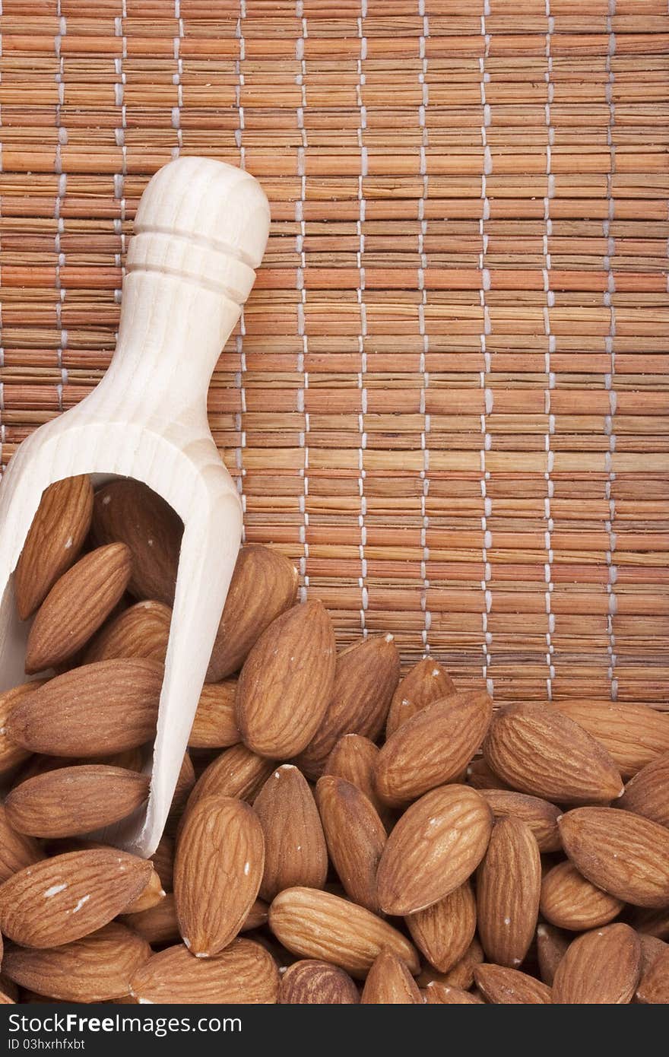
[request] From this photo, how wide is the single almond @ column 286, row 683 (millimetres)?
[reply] 14 millimetres
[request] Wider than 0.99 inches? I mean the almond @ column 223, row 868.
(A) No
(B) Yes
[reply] (A) No
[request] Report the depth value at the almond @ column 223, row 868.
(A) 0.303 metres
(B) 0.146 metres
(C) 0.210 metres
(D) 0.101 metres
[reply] (C) 0.210 metres
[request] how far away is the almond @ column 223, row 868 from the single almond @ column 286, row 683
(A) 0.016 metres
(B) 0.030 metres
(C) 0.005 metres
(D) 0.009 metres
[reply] (B) 0.030 metres
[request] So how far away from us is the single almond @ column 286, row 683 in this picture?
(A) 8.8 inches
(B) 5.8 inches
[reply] (A) 8.8 inches
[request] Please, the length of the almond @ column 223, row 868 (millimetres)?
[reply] 23 millimetres
